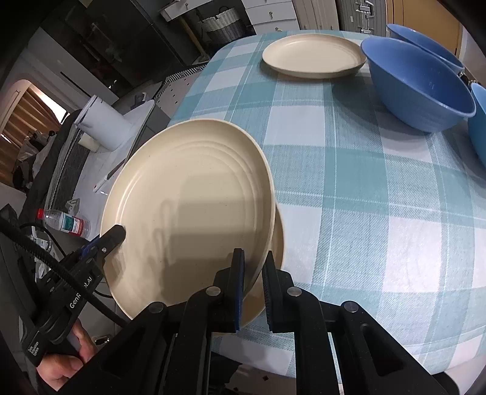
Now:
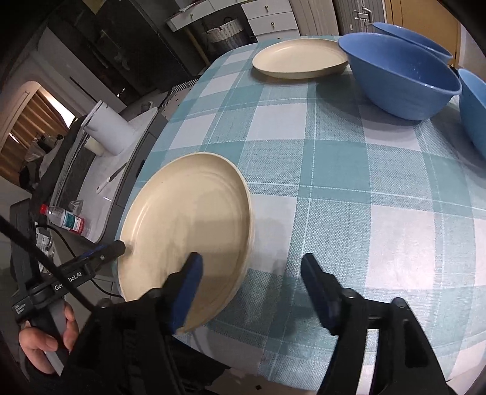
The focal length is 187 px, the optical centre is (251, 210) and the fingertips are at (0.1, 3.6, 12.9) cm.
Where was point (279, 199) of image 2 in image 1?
[304, 210]
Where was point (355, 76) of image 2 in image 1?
[374, 82]
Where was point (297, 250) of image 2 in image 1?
[323, 260]
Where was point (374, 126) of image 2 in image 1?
[390, 136]
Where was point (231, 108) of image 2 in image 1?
[243, 107]
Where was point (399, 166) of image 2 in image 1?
[413, 178]
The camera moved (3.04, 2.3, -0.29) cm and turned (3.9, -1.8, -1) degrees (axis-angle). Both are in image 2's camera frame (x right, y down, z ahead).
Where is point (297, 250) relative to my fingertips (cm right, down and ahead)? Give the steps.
In image 1: (323, 260)
Lens distortion: too large to triangulate
Depth ≈ 15.5 cm
Right of the camera ≈ 4.0 cm
Down from the camera ≈ 3.5 cm
From the fingertips = (right, down, depth) − fingertips = (4.0, 3.5, 15.5) − (0.1, 3.6, 12.9) = (3.9, -0.1, 2.6) cm
Would closing now pinch that exact spot? no
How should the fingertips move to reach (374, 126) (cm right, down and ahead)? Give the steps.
In image 1: (390, 136)
Lens distortion: large, but it mostly cancels out here
Corrected for the turn = (390, 136) rotated by (-3.9, 1.8, 1) degrees = (397, 151)
Parallax in y = 151 − 126 = 25 px
Pixels from centre = 151 − 210 = -59 px
Depth = (focal length × move down − pixels from centre × move ahead) ÷ parallax = (187 × 2.3 − (-59) × (-0.29)) ÷ 25 = (430.1 − 17.11) ÷ 25 = 412.99 ÷ 25 = 16.5 cm
Right of the camera ≈ 14.1 cm
Down from the camera ≈ -9.6 cm
From the fingertips = (right, down, depth) − fingertips = (14.1, -9.6, 16.5) − (0.1, 3.6, 12.9) = (14.0, -13.2, 3.6) cm
Would closing now pinch that exact spot? no
